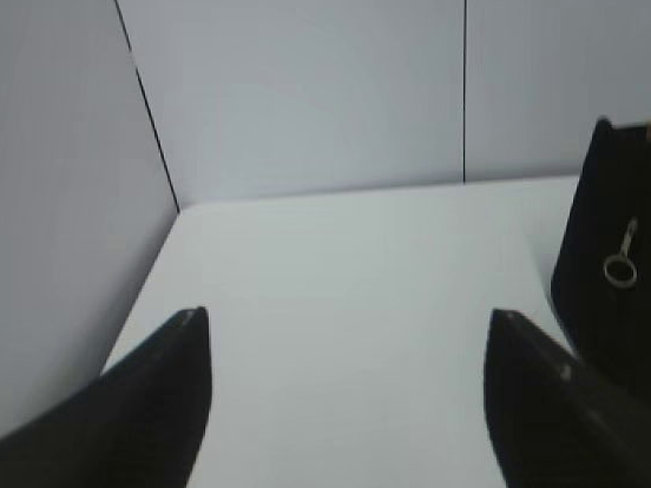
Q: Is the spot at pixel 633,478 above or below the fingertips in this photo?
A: below
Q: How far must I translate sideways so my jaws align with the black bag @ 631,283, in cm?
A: right: 20.3 cm
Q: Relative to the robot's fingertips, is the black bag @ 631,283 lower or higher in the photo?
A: higher
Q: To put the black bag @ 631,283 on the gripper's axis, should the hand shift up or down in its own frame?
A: down
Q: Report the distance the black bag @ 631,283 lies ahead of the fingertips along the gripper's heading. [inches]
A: 10.3 in
